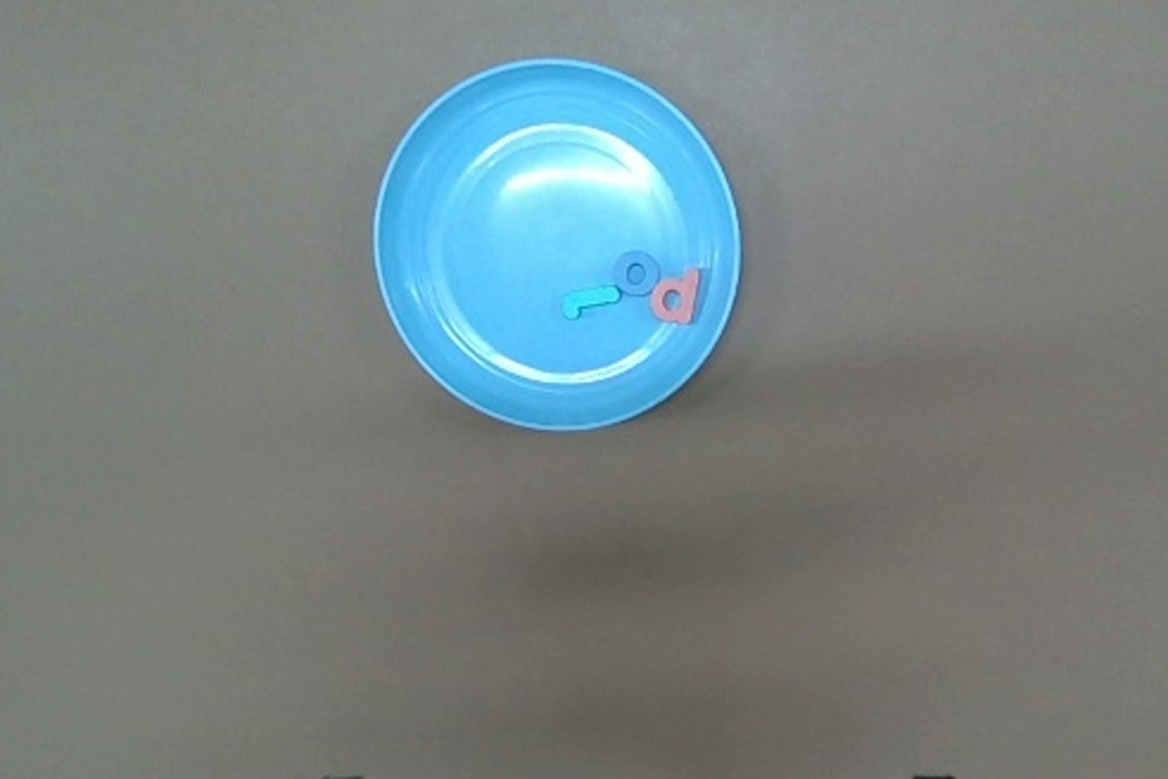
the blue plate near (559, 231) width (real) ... 20cm
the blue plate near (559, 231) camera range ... 52cm
